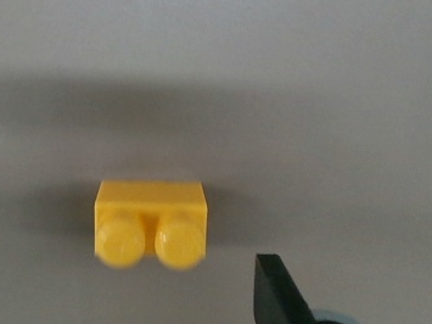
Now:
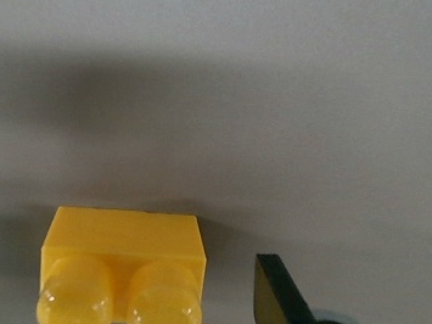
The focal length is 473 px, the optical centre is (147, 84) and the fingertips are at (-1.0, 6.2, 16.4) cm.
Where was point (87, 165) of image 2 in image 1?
[122, 152]
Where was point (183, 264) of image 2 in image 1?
[192, 213]
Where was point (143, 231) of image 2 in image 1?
[164, 194]
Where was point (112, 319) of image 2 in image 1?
[145, 252]
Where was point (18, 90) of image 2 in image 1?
[71, 103]
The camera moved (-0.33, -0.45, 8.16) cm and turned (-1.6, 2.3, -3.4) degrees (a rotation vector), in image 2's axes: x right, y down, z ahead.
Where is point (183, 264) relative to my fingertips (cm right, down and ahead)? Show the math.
Same point in image 1: (192, 213)
Lens distortion: small
With the camera's turn undone = (192, 213) rotated by (1.6, -2.3, 3.4) degrees = (165, 200)
Shift in y = 200 - 264 = -64 px
Pixels from centre = 200 - 84 = 116 px
Depth = (focal length * move down - pixels from centre * move ahead) / shift = (473 * (-0.45) - 116 * 8.16) / (-64) = (-212.85 - 946.56) / (-64) = -1159.41 / (-64) = 18.1 cm
Right of the camera = (x - centre x) * depth / focal length = (183 - 147) * 18.1 / 473 = 1.4 cm
Down from the camera = (y - centre y) * depth / focal length = (264 - 84) * 18.1 / 473 = 6.9 cm
From the fingertips = (right, down, depth) - fingertips = (1.4, 6.9, 18.1) - (-1.0, 6.2, 16.4) = (2.4, 0.7, 1.7) cm
Between the fingers? no
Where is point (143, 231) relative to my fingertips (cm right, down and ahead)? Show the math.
Same point in image 1: (164, 194)
Lens distortion: small
With the camera's turn undone = (164, 194) rotated by (1.6, -2.3, 3.4) degrees = (139, 180)
Shift in y = 180 - 231 = -51 px
Pixels from centre = 180 - 84 = 96 px
Depth = (focal length * move down - pixels from centre * move ahead) / shift = (473 * (-0.45) - 96 * 8.16) / (-51) = (-212.85 - 783.36) / (-51) = -996.21 / (-51) = 19.5 cm
Right of the camera = (x - centre x) * depth / focal length = (143 - 147) * 19.5 / 473 = -0.2 cm
Down from the camera = (y - centre y) * depth / focal length = (231 - 84) * 19.5 / 473 = 6.1 cm
From the fingertips = (right, down, depth) - fingertips = (-0.2, 6.1, 19.5) - (-1.0, 6.2, 16.4) = (0.8, -0.1, 3.1) cm
Between the fingers? no
